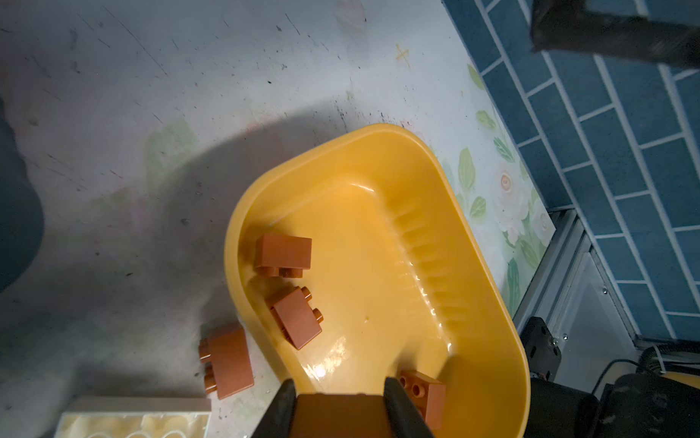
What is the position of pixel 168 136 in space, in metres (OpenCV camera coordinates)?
(-0.120, -0.050, 0.169)

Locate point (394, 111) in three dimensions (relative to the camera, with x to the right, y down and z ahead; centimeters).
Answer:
(4.6, -10.4, 28.1)

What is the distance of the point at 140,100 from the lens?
0.540ft

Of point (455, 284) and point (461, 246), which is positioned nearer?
point (461, 246)

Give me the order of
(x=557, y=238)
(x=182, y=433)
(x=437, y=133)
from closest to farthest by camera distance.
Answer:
(x=182, y=433) < (x=437, y=133) < (x=557, y=238)

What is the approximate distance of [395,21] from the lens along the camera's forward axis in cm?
30.6

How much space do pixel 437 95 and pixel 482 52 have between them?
6.73 inches

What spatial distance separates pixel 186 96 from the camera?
7.05 inches

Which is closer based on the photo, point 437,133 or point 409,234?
point 409,234

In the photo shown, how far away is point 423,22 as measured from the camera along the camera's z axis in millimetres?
333

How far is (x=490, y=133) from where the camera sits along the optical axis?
0.369 meters

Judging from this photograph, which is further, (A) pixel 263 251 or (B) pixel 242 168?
(B) pixel 242 168

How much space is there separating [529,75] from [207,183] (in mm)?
459

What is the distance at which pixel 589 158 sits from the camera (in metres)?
0.410

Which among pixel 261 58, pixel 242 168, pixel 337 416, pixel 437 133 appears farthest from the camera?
pixel 437 133

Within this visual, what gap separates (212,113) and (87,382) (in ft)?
0.554

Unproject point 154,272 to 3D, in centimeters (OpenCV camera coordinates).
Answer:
(-12.0, 3.1, 15.0)

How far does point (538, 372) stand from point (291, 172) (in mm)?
382

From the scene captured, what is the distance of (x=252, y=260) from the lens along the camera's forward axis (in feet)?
0.566

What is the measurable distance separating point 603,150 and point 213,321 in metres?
0.537

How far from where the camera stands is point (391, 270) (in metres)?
0.233

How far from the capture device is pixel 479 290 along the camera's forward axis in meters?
0.206

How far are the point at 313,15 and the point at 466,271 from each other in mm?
253
